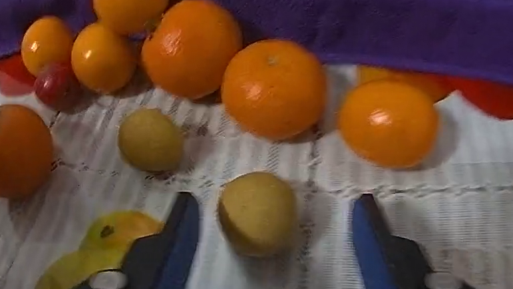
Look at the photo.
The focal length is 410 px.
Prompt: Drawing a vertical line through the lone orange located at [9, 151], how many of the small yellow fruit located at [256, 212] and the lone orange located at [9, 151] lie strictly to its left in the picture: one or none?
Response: none

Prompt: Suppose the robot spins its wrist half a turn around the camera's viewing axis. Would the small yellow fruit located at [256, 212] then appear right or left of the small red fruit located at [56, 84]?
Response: left

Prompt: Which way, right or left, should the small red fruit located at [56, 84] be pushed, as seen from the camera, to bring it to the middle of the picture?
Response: right

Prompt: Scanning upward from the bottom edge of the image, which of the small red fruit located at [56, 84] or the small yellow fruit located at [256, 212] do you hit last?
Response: the small red fruit

